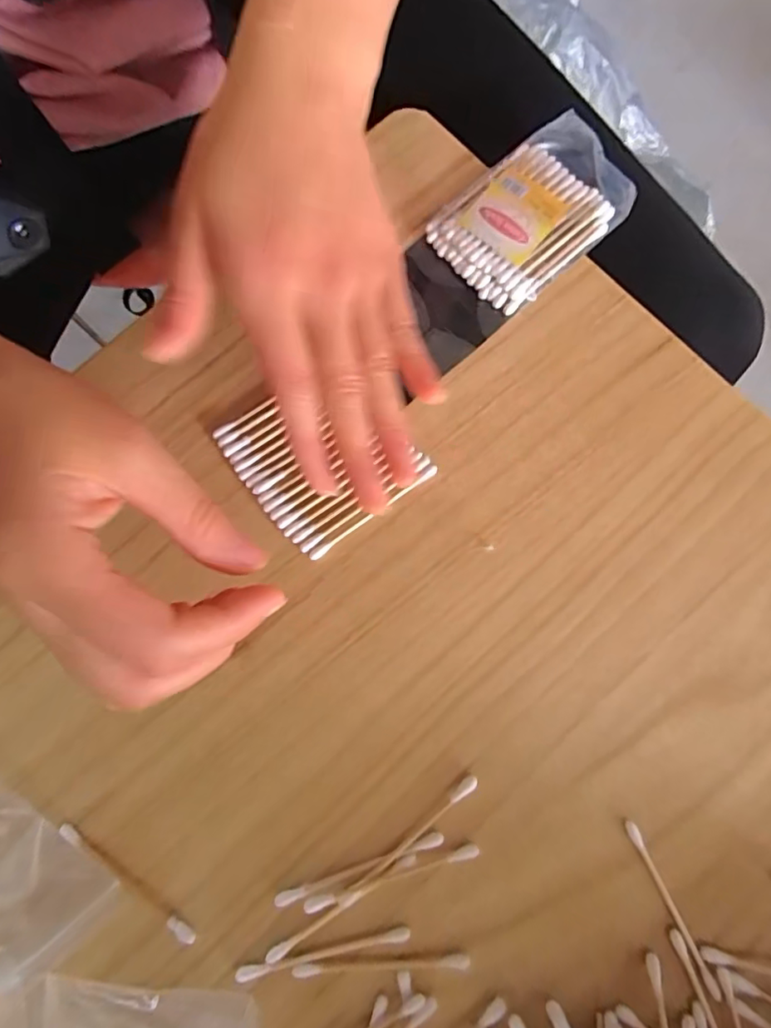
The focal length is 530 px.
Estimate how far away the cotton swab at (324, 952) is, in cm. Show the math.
Edges: (234, 975), (410, 932)
Actual span ≈ 7.2 cm
Span in the image = sqrt((410 - 234)^2 + (975 - 932)^2) = 181 px
Depth = focal length * actual span / span in the image = 530 * 7.2 / 181 = 21.1 cm
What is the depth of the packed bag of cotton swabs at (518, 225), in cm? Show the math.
Edges: (454, 273), (603, 148)
Actual span ≈ 9.8 cm
Span in the image = sqrt((603 - 454)^2 + (273 - 148)^2) = 194 px
Depth = focal length * actual span / span in the image = 530 * 9.8 / 194 = 26.8 cm
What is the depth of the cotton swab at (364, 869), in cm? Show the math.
Edges: (275, 907), (444, 839)
Actual span ≈ 7.4 cm
Span in the image = sqrt((444 - 275)^2 + (907 - 839)^2) = 182 px
Depth = focal length * actual span / span in the image = 530 * 7.4 / 182 = 21.5 cm
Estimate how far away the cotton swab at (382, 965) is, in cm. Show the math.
Edges: (290, 969), (469, 960)
Actual span ≈ 7.1 cm
Span in the image = sqrt((469 - 290)^2 + (969 - 960)^2) = 179 px
Depth = focal length * actual span / span in the image = 530 * 7.1 / 179 = 21.0 cm
